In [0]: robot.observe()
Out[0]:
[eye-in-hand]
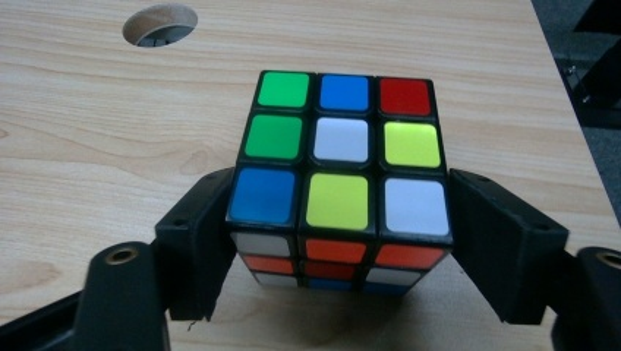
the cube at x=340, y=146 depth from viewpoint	8.1 cm
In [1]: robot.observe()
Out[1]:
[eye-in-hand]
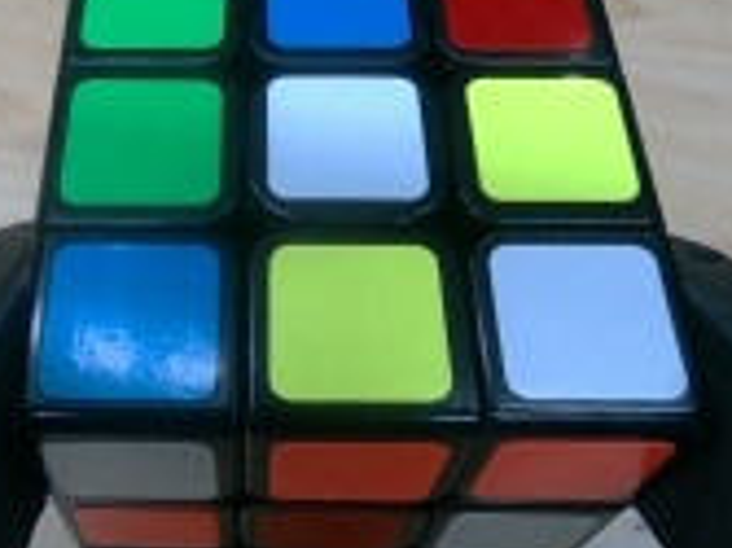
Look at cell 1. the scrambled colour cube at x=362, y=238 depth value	8.0 cm
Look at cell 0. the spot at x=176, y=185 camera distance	14.6 cm
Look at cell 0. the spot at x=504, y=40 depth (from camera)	19.6 cm
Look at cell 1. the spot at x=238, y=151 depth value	8.2 cm
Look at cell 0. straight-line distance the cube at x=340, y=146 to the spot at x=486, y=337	8.9 cm
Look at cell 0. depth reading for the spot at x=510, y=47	19.2 cm
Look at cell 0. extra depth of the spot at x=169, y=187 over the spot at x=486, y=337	3.5 cm
